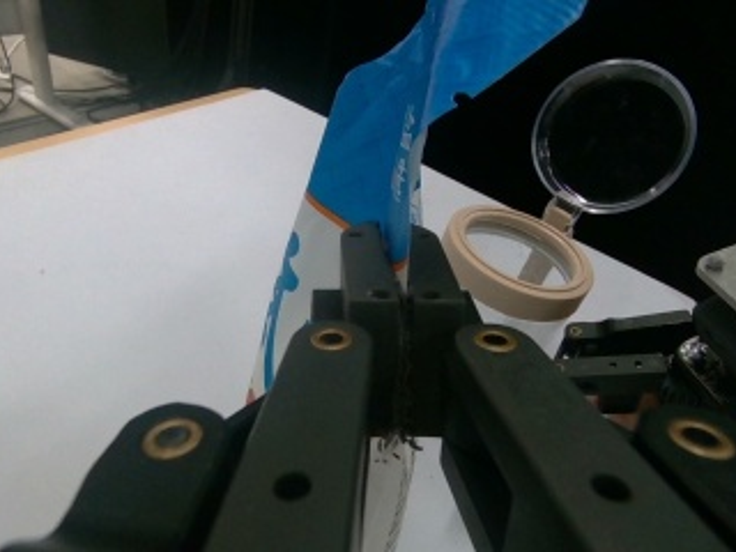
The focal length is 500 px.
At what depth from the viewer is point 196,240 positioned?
35.2 centimetres

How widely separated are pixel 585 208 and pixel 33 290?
0.322 metres

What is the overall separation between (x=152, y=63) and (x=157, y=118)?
4.983ft

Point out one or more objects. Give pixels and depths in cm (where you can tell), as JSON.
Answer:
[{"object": "container", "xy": [518, 244], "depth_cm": 30.1}, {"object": "pouch", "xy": [380, 162]}]

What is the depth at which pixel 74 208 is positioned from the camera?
34.7 centimetres

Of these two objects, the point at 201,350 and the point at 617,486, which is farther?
the point at 201,350

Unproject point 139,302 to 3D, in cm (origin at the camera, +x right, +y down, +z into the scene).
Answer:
(-13.8, 1.6, 29.6)

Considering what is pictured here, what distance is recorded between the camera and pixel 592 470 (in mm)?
54

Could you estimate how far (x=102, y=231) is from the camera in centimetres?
33.6

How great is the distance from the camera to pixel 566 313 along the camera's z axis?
250 millimetres

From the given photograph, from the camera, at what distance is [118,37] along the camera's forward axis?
1710 millimetres

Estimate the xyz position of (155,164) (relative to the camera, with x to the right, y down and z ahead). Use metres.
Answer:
(-0.180, -0.094, 0.415)

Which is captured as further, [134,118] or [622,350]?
[134,118]

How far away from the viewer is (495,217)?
0.955 ft

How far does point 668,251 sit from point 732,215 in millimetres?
156

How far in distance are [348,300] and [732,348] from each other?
15.9 centimetres

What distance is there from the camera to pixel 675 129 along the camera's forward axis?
263 mm
